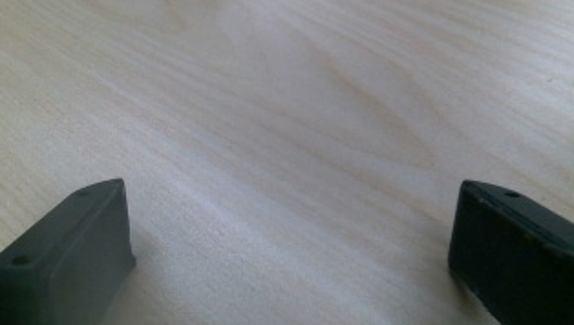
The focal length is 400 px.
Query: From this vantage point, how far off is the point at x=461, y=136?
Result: I'd estimate 4.9 inches.
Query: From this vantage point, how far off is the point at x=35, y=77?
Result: I'd estimate 4.9 inches.
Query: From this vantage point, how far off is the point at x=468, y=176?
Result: I'd estimate 4.6 inches.
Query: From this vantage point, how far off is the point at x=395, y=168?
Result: I'd estimate 4.6 inches.
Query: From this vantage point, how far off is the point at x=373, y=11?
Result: I'd estimate 5.9 inches.
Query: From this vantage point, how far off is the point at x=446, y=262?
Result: I'd estimate 4.1 inches.
